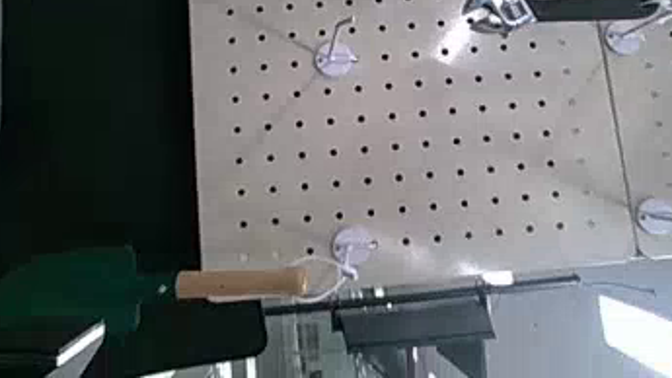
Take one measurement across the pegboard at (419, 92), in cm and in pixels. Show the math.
True span: about 39.1 cm
Edge pixels: (196, 101), (604, 85)
Apparent span = sqrt((604 - 196)^2 + (101 - 85)^2) = 408 px
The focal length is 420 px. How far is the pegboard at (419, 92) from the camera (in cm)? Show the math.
Distance from the camera = focal length * true span / apparent span = 420 * 39.1 / 408 = 40.2 cm
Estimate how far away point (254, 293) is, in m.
0.292
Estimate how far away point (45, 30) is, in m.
0.415
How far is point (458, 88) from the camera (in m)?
0.400
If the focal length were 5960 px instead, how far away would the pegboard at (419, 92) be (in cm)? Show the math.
Distance from the camera = focal length * true span / apparent span = 5960 * 39.1 / 408 = 571.2 cm
